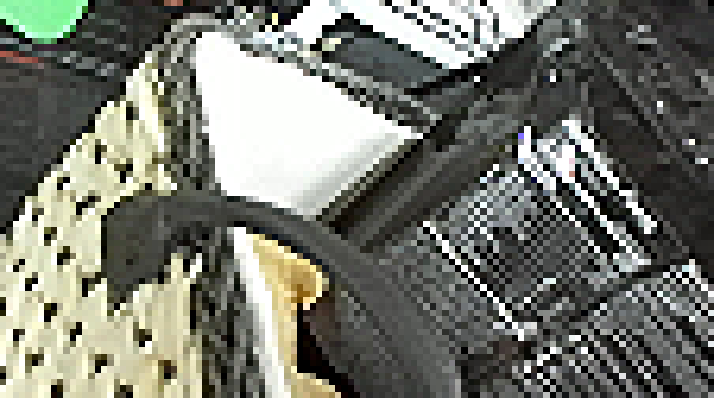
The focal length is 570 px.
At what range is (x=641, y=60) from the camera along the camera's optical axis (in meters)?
0.243

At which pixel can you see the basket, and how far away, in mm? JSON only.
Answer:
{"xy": [116, 337], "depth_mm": 182}

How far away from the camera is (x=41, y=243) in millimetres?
240

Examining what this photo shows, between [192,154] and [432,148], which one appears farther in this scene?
[432,148]

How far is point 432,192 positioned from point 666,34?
119 millimetres

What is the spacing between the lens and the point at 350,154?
0.294 m

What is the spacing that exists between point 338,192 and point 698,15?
0.589 ft

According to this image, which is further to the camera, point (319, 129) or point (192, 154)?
point (319, 129)

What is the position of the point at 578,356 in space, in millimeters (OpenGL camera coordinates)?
(109, -79, -291)

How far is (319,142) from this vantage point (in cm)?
27.4

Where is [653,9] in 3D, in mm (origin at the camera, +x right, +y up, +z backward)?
(120, 77, -238)

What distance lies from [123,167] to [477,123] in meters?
0.165

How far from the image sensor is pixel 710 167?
0.249 metres

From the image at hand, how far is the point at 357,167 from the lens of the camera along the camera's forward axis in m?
0.303

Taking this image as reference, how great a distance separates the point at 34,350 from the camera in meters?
0.224

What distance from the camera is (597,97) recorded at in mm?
255

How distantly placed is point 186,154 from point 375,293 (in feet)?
0.334
